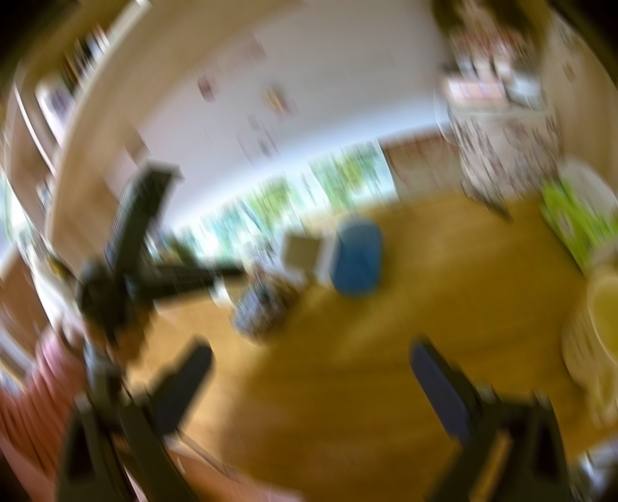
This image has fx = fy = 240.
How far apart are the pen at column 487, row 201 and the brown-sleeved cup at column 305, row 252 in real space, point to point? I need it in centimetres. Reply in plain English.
Taking depth into account, the pen at column 487, row 201 and the brown-sleeved cup at column 305, row 252 are 31.4 centimetres apart.
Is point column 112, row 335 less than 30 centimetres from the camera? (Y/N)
Y
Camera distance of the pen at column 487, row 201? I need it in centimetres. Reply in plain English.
In this image, the depth of the pen at column 487, row 201 is roughly 30.5 centimetres.
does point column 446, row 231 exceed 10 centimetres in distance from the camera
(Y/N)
Y
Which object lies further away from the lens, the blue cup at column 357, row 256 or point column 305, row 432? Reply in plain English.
When the blue cup at column 357, row 256 and point column 305, row 432 are compared by camera distance, the farther is the blue cup at column 357, row 256.
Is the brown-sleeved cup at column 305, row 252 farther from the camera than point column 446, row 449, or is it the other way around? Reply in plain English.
When the brown-sleeved cup at column 305, row 252 and point column 446, row 449 are compared by camera distance, the farther is the brown-sleeved cup at column 305, row 252.
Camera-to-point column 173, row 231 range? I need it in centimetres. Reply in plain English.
The camera sees point column 173, row 231 at a depth of 68.3 centimetres.
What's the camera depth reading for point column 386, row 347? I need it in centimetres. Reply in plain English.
The estimated depth of point column 386, row 347 from the camera is 26.3 centimetres.
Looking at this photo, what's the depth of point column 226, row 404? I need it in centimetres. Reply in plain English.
The distance from the camera to point column 226, row 404 comes out to 30.8 centimetres.
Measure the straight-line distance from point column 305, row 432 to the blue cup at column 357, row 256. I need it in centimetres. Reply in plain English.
As the crow flies, point column 305, row 432 to the blue cup at column 357, row 256 is 23.1 centimetres.
